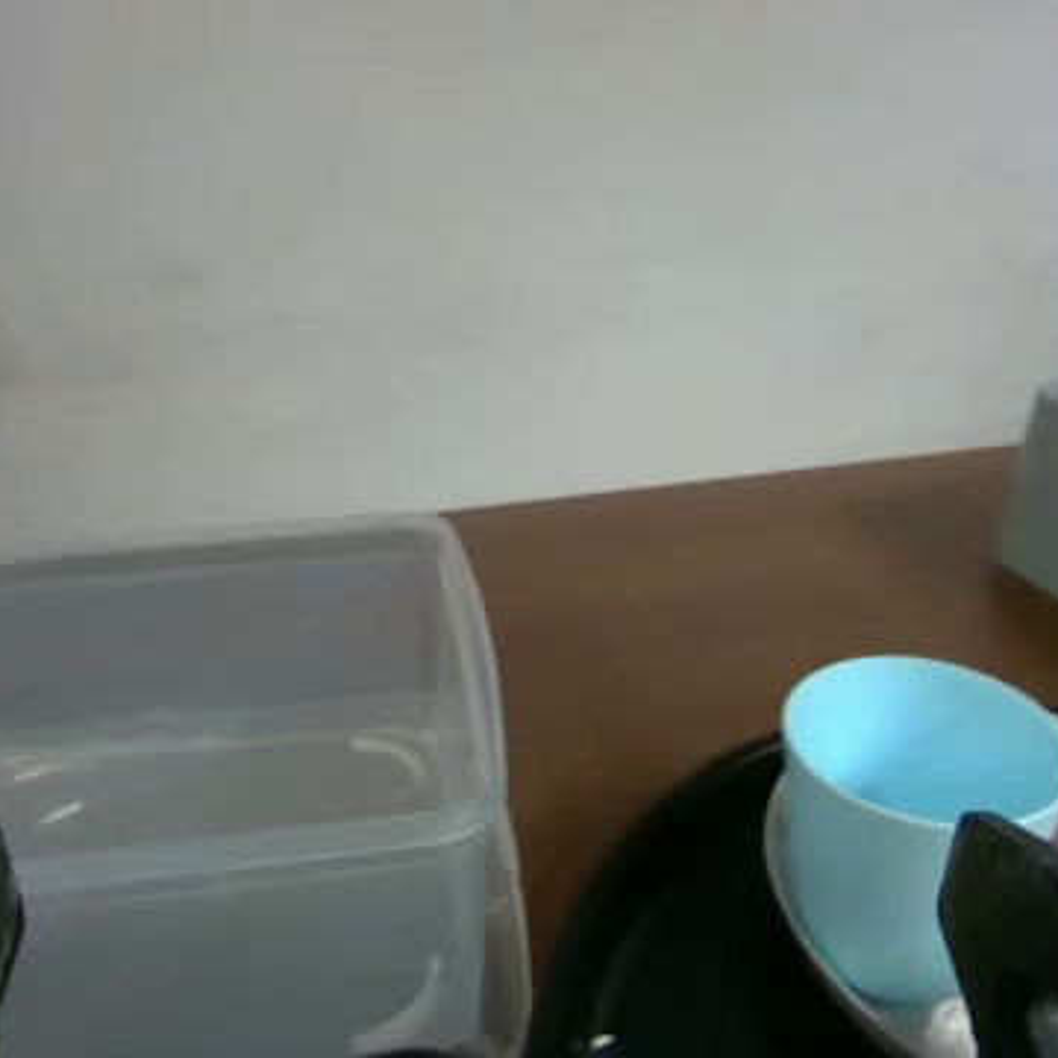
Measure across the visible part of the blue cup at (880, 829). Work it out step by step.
Actual size ≈ 9.8 cm
Edge pixels: (813, 942), (975, 673)
Size in pixels = sqrt((975 - 813)^2 + (942 - 673)^2) = 314 px
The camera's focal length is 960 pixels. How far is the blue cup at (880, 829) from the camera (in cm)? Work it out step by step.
Depth = focal length * actual size / size in pixels = 960 * 9.8 / 314 = 30.0 cm
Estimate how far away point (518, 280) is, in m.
0.60
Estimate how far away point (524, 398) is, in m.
0.63
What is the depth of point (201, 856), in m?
0.22
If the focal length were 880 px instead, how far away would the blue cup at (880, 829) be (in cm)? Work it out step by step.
Depth = focal length * actual size / size in pixels = 880 * 9.8 / 314 = 27.5 cm
